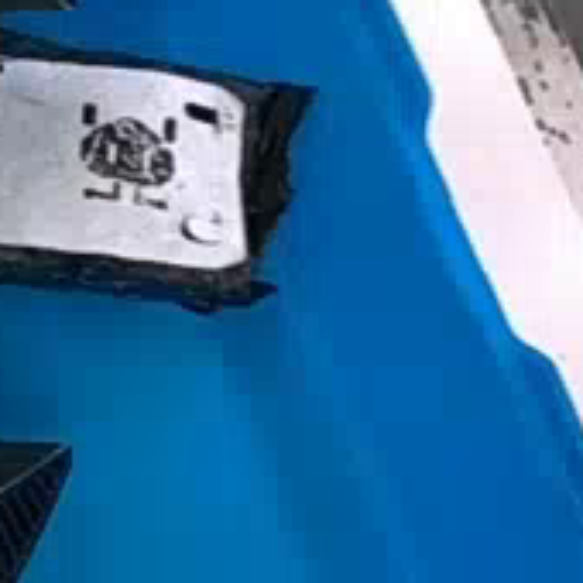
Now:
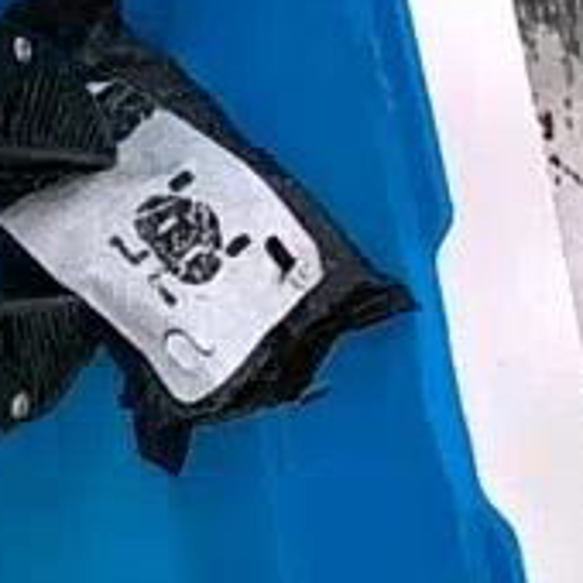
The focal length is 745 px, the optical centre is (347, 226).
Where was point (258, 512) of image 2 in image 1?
[320, 406]
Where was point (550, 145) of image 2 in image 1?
[532, 109]
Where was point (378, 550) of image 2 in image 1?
[435, 407]
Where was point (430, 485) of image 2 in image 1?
[466, 332]
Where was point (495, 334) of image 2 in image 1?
[504, 234]
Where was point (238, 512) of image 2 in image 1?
[302, 409]
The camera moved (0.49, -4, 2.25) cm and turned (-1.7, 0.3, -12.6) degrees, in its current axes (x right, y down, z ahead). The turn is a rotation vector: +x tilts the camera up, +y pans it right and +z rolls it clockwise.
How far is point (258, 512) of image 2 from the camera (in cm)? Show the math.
Same point in image 1: (320, 406)
Lens distortion: small
Without the rotation = (320, 406) rotated by (1.7, -0.3, 12.6) degrees = (280, 372)
Parallax in y = 372 − 512 = -140 px
Pixels from centre = 372 − 226 = 146 px
Depth = (focal length × move down − pixels from centre × move ahead) / parallax = (745 × (-4) − 146 × 2.25) / (-140) = (-2980 − 328.5) / (-140) = -3308.5 / (-140) = 23.6 cm
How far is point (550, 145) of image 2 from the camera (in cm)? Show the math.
Same point in image 1: (532, 109)
Lens distortion: small
Without the rotation = (532, 109) rotated by (1.7, -0.3, 12.6) degrees = (552, 130)
Parallax in y = 130 − 145 = -15 px
Pixels from centre = 130 − 226 = -96 px
Depth = (focal length × move down − pixels from centre × move ahead) / parallax = (745 × (-4) − (-96) × 2.25) / (-15) = (-2980 − (-216)) / (-15) = -2764 / (-15) = 184.3 cm
